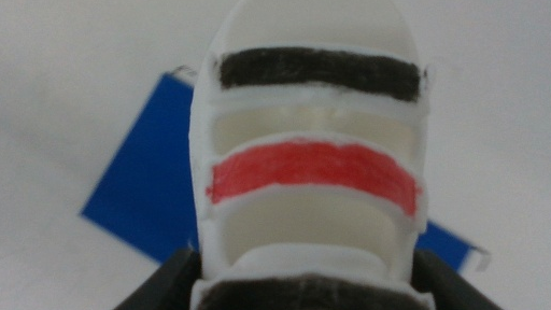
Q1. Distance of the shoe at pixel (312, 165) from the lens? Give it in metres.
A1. 0.101

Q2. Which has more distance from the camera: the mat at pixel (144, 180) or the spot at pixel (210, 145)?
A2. mat at pixel (144, 180)

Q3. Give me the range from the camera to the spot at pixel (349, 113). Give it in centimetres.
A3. 10.7

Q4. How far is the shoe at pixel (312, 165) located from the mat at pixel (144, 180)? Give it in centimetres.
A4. 19.6

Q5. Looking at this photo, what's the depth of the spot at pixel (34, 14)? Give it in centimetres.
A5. 29.7

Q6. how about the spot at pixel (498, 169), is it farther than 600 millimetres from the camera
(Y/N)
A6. N

